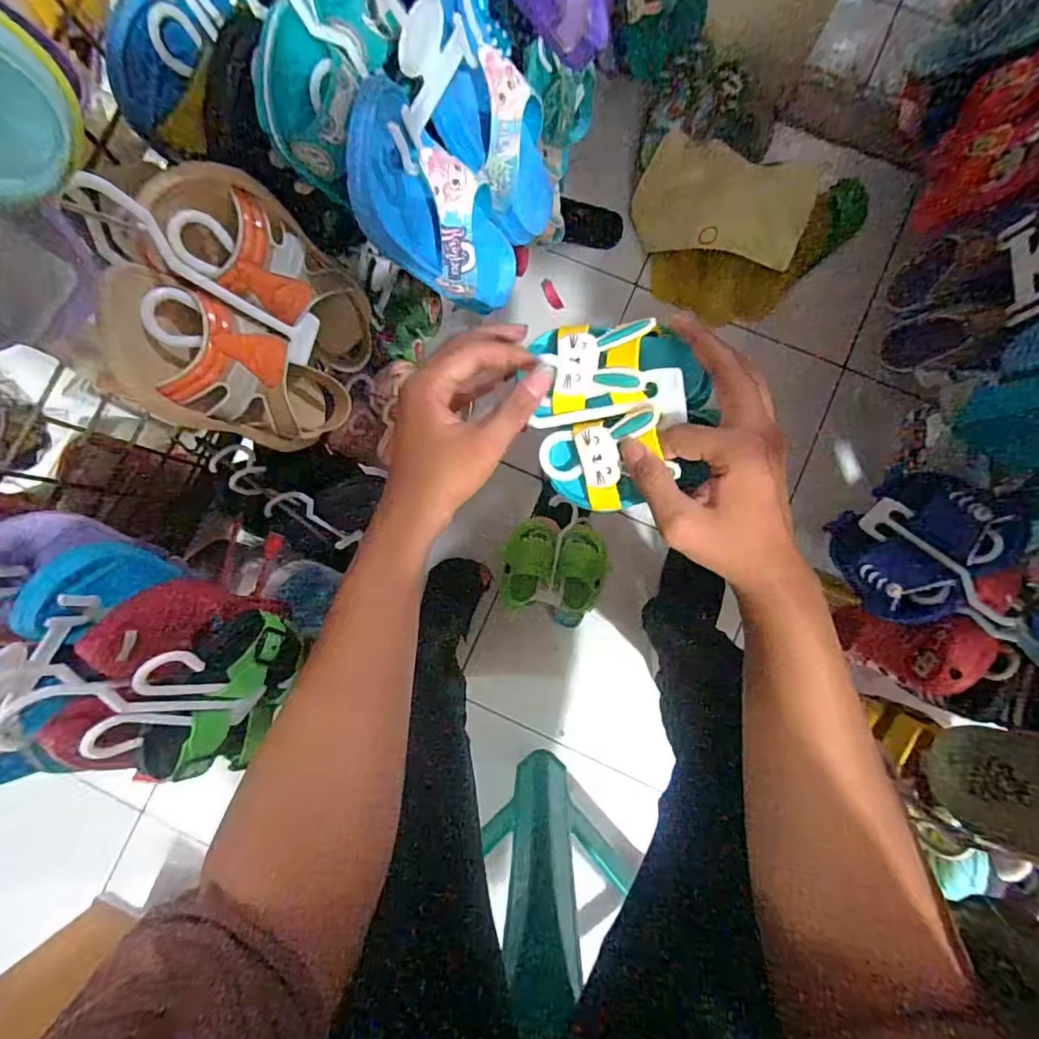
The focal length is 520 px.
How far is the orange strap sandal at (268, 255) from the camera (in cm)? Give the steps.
Edges: (161, 172), (364, 365)
True size ≈ 21.1 cm
Apparent size = √((364 - 161)² + (365 - 172)²) = 280 px
Depth = focal length × true size / apparent size = 520 × 21.1 / 280 = 39.2 cm
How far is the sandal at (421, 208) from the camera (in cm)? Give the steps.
Edges: (350, 110), (505, 304)
True size ≈ 18.9 cm
Apparent size = √((505 - 350)² + (304 - 110)²) = 248 px
Depth = focal length × true size / apparent size = 520 × 18.9 / 248 = 39.6 cm
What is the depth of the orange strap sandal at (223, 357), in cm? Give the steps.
Edges: (99, 291), (343, 423)
True size ≈ 21.2 cm
Apparent size = √((343 - 99)² + (423 - 291)²) = 277 px
Depth = focal length × true size / apparent size = 520 × 21.2 / 277 = 39.8 cm
